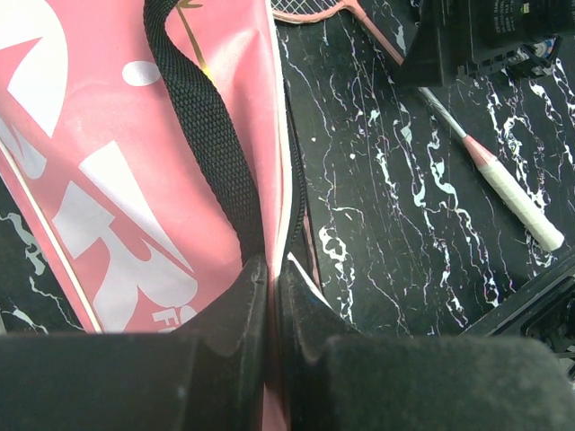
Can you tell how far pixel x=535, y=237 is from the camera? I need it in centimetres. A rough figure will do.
53 centimetres, roughly.
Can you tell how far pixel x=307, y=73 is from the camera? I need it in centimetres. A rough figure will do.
Maybe 40 centimetres.
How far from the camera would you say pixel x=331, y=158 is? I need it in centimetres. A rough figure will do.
Looks like 41 centimetres.
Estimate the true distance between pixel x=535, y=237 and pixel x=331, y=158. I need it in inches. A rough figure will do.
13 inches
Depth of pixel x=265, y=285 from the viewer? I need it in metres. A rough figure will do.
Maybe 0.11 metres.
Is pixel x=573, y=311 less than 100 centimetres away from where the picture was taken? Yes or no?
Yes
